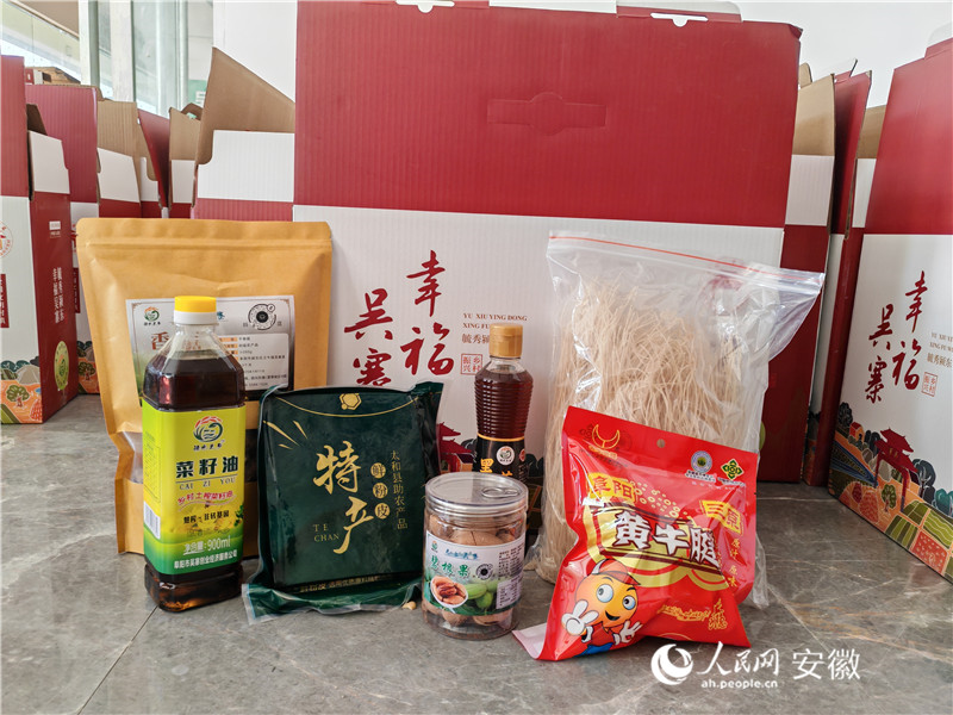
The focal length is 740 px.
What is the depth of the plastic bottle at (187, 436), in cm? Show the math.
Opposite edges: (193, 297), (193, 608)
Actual size ≈ 27.0 cm
Size in pixels = 608 − 297 = 311 px
Distance = focal length × actual size / size in pixels = 740 × 27.0 / 311 = 64.2 cm
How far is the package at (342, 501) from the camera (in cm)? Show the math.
Opposite edges: (342, 386), (342, 613)
Actual size ≈ 20.2 cm
Size in pixels = 613 − 386 = 227 px
Distance = focal length × actual size / size in pixels = 740 × 20.2 / 227 = 65.9 cm
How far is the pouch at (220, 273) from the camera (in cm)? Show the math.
Opposite edges: (140, 219), (140, 554)
Actual size ≈ 33.4 cm
Size in pixels = 554 − 219 = 335 px
Distance = focal length × actual size / size in pixels = 740 × 33.4 / 335 = 73.8 cm
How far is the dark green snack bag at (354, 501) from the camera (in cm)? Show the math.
Opposite edges: (341, 387), (341, 613)
Actual size ≈ 20.2 cm
Size in pixels = 613 − 387 = 226 px
Distance = focal length × actual size / size in pixels = 740 × 20.2 / 226 = 66.1 cm
